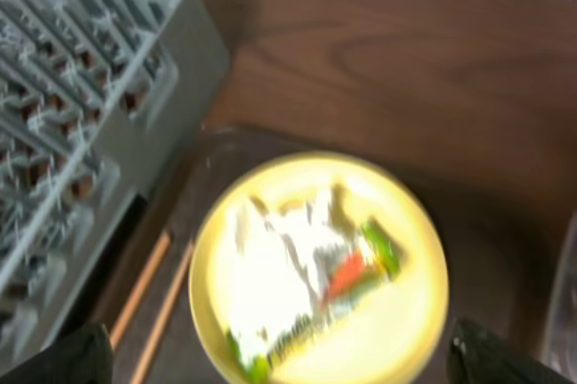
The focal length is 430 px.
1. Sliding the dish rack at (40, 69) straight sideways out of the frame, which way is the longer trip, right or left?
right
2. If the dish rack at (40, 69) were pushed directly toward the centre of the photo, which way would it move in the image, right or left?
right
